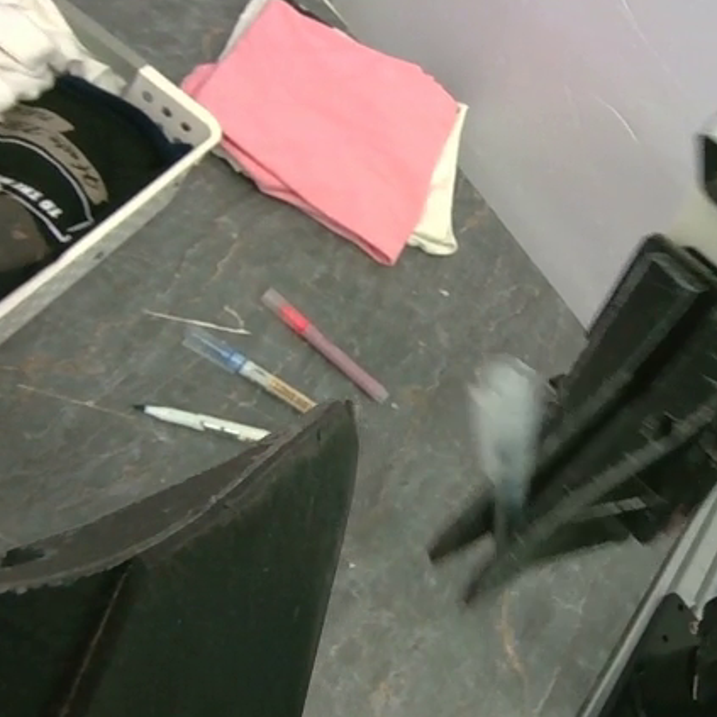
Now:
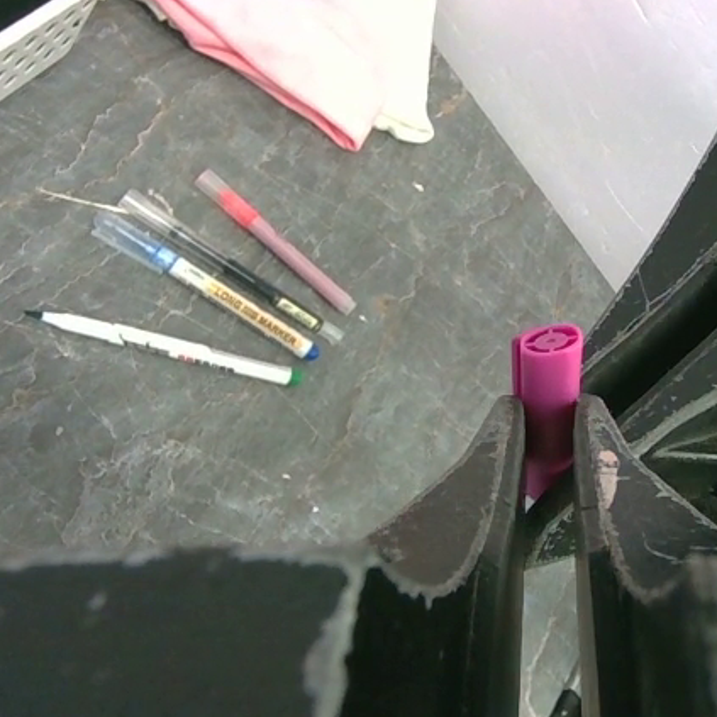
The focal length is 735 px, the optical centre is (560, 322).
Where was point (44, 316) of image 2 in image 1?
[147, 409]
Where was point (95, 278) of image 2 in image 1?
[184, 379]
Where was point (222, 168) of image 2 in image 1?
[282, 286]
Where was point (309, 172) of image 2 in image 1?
[352, 285]
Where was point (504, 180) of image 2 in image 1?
[520, 282]
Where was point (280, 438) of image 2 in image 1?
hidden
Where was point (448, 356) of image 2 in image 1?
[467, 437]
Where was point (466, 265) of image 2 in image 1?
[485, 358]
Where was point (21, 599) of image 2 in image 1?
on the gripper
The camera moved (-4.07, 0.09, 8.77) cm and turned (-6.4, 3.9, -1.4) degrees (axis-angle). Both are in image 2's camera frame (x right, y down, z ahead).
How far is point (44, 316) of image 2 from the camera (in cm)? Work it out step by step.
Match in image 1: (147, 409)
Lens distortion: small
Without the rotation = (147, 409) rotated by (6.4, -3.9, 1.4) degrees = (80, 317)
Parallax in x = 80 − 44 = 36 px
Pixels from centre = 80 − 560 = -480 px
Depth = (focal length × move right − pixels from centre × move ahead) ÷ parallax = (735 × (-4.07) − (-480) × 8.77) ÷ 36 = (-2991.45 − (-4209.6)) ÷ 36 = 1218.15 ÷ 36 = 33.8 cm
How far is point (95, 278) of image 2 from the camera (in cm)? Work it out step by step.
Match in image 1: (184, 379)
Lens distortion: small
Without the rotation = (184, 379) rotated by (6.4, -3.9, 1.4) degrees = (119, 287)
Parallax in x = 119 − 95 = 24 px
Pixels from centre = 119 − 560 = -441 px
Depth = (focal length × move right − pixels from centre × move ahead) ÷ parallax = (735 × (-4.07) − (-441) × 8.77) ÷ 24 = (-2991.45 − (-3867.57)) ÷ 24 = 876.12 ÷ 24 = 36.5 cm
